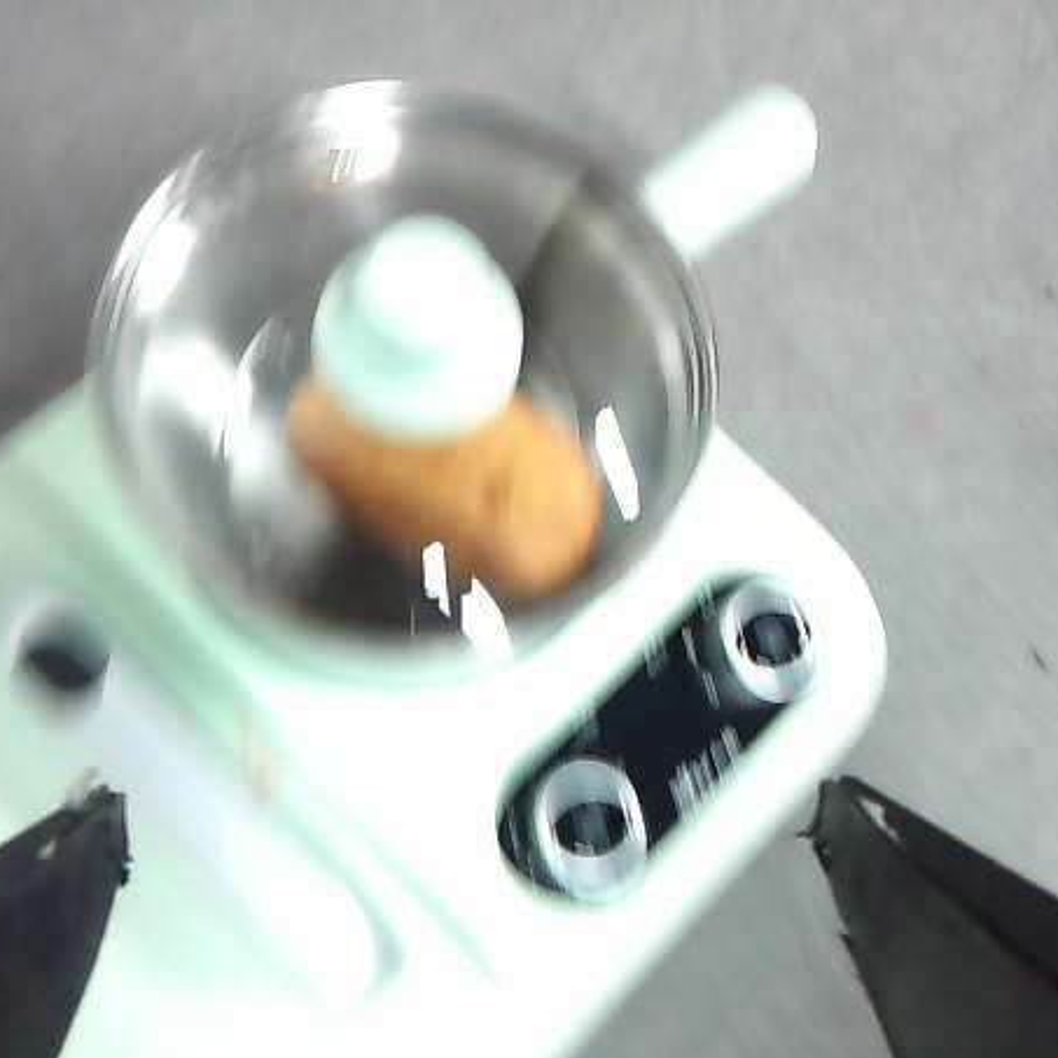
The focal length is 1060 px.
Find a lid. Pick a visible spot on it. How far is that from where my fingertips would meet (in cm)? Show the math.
Where the fingertips would meet: pixel (483, 816), depth ≈ 12.3 cm
Lid: pixel (402, 349), depth ≈ 23.4 cm
Forward = object depth - fingertip depth = 23.4 - 12.3 = 11.1 cm
Right of the fingertips ≈ -1.7 cm
Down from the fingertips ≈ -7.7 cm
Straight-line distance = √(forward² + right² + down²) = √(11.1² + (-1.7)² + (-7.7)²) = 13.6 cm
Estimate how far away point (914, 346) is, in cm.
45.5
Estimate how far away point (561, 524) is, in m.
0.27
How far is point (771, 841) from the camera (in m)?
0.40
